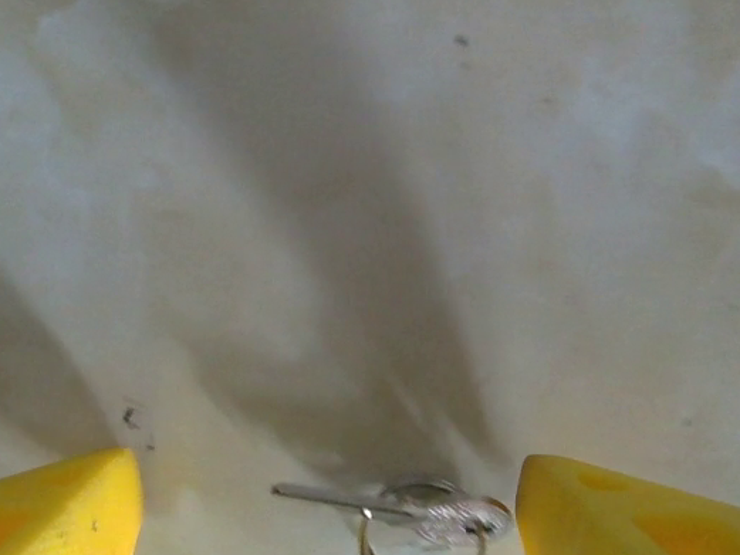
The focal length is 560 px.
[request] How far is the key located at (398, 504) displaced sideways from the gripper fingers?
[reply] right: 0.5 inches
